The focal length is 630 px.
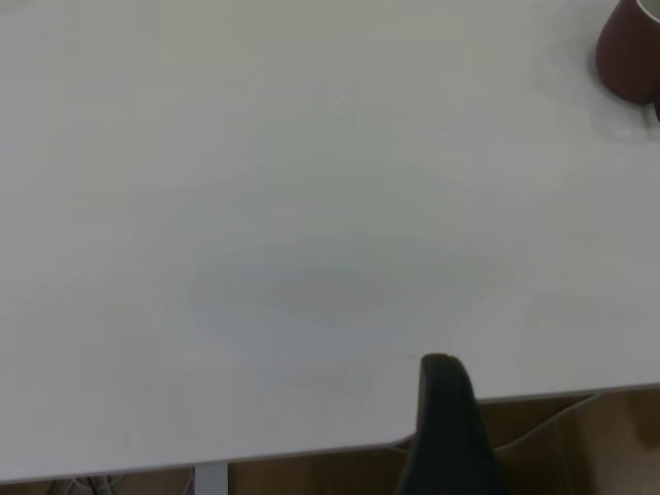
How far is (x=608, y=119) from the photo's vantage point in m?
0.560

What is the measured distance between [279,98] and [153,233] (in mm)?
168

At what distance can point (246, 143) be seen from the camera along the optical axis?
1.817ft

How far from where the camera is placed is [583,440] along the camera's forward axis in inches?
51.20

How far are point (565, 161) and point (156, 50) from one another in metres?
0.385

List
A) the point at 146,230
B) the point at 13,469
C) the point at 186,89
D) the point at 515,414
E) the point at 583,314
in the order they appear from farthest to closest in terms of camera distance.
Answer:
the point at 515,414 > the point at 186,89 > the point at 146,230 > the point at 583,314 > the point at 13,469

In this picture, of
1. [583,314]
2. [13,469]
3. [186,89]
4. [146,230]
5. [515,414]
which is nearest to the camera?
[13,469]

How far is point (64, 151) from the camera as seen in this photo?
55.2 cm

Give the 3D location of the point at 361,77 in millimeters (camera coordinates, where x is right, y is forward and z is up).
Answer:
(22, 582, 163)

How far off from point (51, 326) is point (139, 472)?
13.1cm

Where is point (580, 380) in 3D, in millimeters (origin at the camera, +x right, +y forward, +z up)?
(178, 467, -92)

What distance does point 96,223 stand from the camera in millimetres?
524

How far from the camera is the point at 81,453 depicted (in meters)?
0.450

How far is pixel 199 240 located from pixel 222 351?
96 millimetres

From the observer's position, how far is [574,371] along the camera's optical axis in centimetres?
46.9

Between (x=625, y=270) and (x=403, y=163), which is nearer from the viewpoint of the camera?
(x=625, y=270)

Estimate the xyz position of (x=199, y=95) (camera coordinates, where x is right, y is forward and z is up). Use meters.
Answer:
(-0.125, 0.575, 0.145)

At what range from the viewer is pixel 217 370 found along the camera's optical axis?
0.472 meters

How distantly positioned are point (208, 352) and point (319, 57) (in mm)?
294

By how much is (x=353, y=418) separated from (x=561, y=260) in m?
0.207

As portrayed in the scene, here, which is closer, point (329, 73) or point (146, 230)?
point (146, 230)

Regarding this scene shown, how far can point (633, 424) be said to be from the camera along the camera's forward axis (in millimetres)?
1310

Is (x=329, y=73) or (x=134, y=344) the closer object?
(x=134, y=344)
